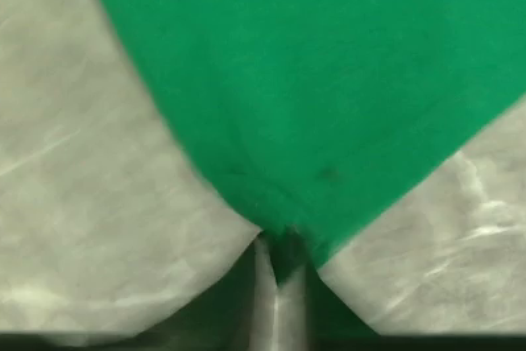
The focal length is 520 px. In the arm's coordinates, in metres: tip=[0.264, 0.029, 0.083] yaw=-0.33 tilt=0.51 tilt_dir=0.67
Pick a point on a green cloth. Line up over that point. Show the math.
Green cloth: pixel (326, 24)
Spot straight below the gripper: (235, 152)
Error right in the picture: about 0.037 m
Error up in the picture: about 0.049 m
Picture right, in the arm's axes = (cos(yaw), sin(yaw)) = (cos(-0.33), sin(-0.33)) = (0.946, -0.324)
Picture up, in the arm's axes = (-sin(yaw), cos(yaw)) = (0.324, 0.946)
Move = error right * picture right + error up * picture up = 0.037 * (0.946, -0.324) + 0.049 * (0.324, 0.946) = (0.051, 0.034) m
New position = tip + move = (0.264, 0.029) + (0.051, 0.034) = (0.315, 0.063) m
Distance to move = sqrt(0.051^2 + 0.034^2) = 0.061 m
Lined up before moving (within 0.02 m)? 0.061 >= 0.02, so no
